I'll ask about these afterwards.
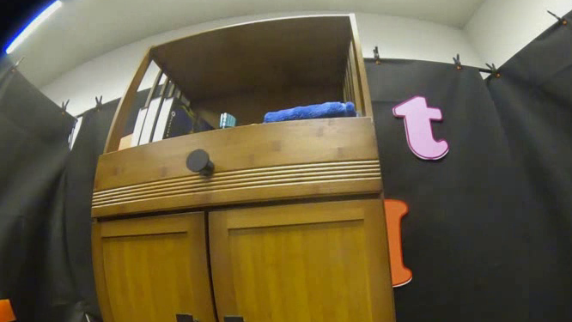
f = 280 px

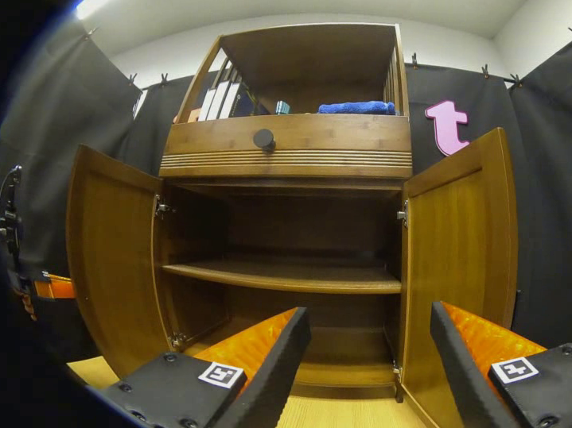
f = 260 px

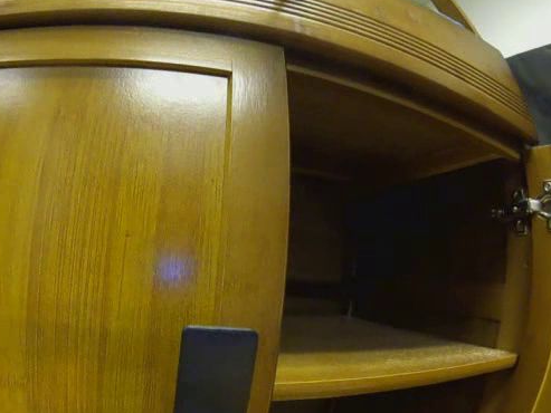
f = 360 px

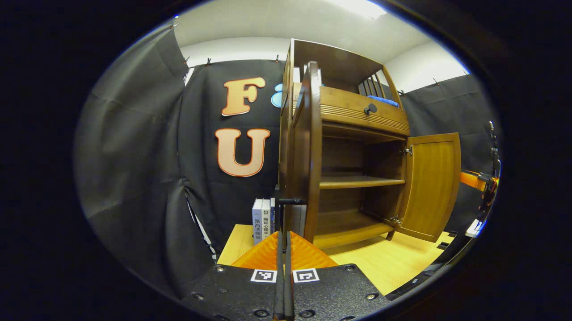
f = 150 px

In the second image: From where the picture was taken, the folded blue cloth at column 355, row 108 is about 52 cm away.
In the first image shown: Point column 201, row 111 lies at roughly 103 cm from the camera.
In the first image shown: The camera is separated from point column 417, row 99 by 102 cm.
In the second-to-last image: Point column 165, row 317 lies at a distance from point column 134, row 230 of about 5 cm.
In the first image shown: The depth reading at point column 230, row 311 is 37 cm.
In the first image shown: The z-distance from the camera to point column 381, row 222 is 39 cm.
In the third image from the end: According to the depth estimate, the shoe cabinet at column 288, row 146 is 50 cm from the camera.
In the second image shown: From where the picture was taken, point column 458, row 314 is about 11 cm away.
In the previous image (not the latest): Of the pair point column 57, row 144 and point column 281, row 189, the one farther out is point column 281, row 189.
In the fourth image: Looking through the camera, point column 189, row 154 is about 74 cm away.
